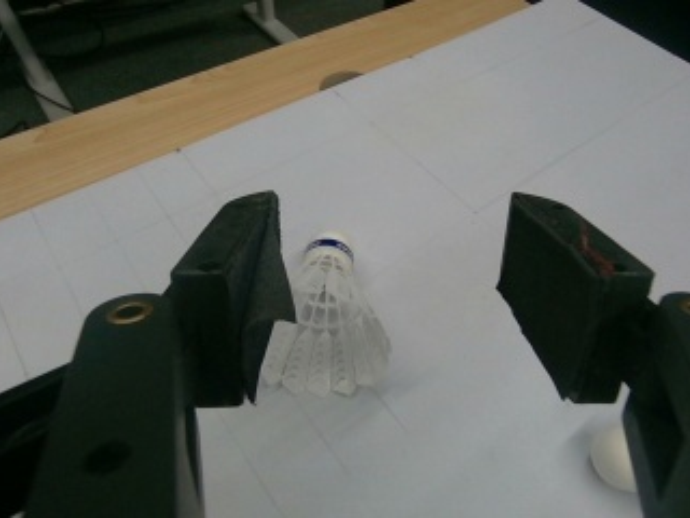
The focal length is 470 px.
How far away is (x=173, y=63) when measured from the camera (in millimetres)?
1478

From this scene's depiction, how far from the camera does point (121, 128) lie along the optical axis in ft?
1.129

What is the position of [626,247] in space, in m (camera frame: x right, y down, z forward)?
(0.168, -0.007, 0.269)

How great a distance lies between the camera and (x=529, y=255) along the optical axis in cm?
9.8

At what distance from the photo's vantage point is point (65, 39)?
1535mm

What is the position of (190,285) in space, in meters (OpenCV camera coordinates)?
(-0.025, 0.004, 0.078)

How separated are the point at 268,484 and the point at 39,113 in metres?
1.461

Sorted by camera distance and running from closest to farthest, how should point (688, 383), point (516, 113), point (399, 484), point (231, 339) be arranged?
point (688, 383)
point (231, 339)
point (399, 484)
point (516, 113)

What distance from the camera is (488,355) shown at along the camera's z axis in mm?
227

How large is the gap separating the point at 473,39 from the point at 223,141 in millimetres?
237

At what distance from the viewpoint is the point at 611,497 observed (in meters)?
0.190

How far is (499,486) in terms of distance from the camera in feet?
0.630

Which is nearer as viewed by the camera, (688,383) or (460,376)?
(688,383)

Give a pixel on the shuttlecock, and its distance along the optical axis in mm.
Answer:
(330, 324), 232 mm

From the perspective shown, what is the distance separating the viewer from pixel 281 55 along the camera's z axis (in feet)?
1.324

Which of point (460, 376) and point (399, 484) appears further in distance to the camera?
point (460, 376)

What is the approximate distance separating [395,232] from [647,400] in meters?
0.202

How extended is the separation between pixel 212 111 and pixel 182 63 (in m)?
1.292
